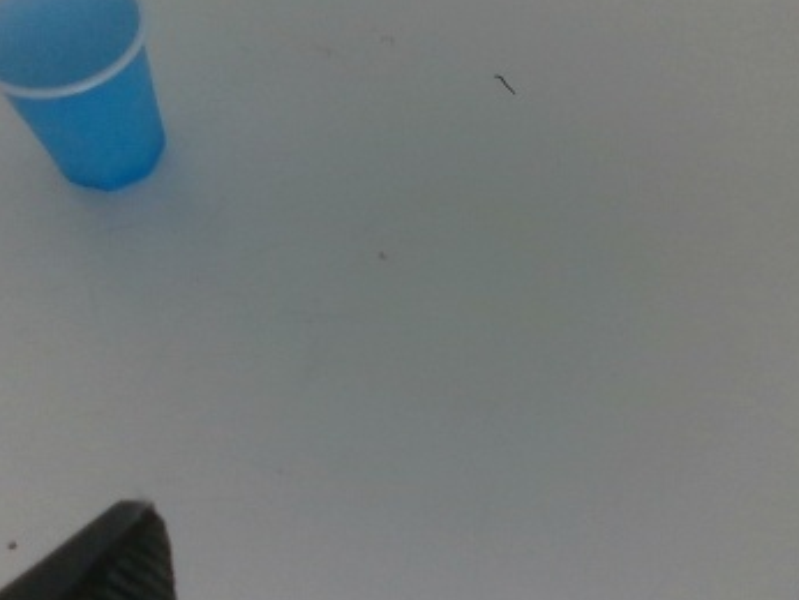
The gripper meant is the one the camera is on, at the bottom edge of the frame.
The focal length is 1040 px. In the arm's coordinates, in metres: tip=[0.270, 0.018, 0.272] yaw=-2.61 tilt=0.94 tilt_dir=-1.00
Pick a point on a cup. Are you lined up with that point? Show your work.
Cup: at (61, 28)
Spot straight below the gripper: below the picture
Offset right in the picture ≈ -0.182 m
Offset up in the picture ≈ 0.306 m
Picture right, in the arm's axes = (cos(yaw), sin(yaw)) = (cos(-2.61), sin(-2.61)) = (-0.862, -0.507)
Picture up, in the arm's axes = (-sin(yaw), cos(yaw)) = (0.507, -0.862)
Move = offset right × picture right + offset up × picture up = -0.182 × (-0.862, -0.507) + 0.306 × (0.507, -0.862) = (0.312, -0.171) m
New position = tip + move = (0.270, 0.018) + (0.312, -0.171) = (0.582, -0.153) m
Length of the move = √(0.312² + (-0.171)²) = 0.356 m
Lined up (within 0.02 m)? 0.356 ≥ 0.02, so no
